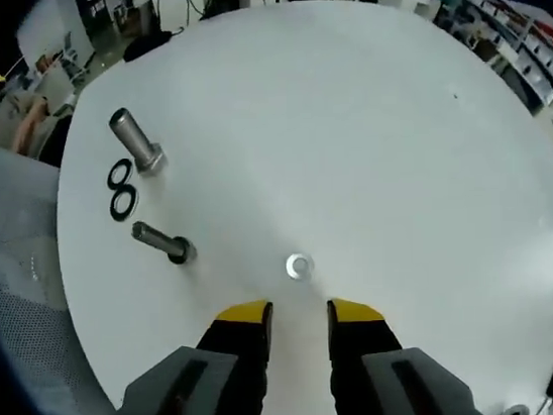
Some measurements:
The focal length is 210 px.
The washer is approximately 1.8cm in width.
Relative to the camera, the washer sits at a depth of 14.0cm.
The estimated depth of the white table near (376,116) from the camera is 19.7cm.
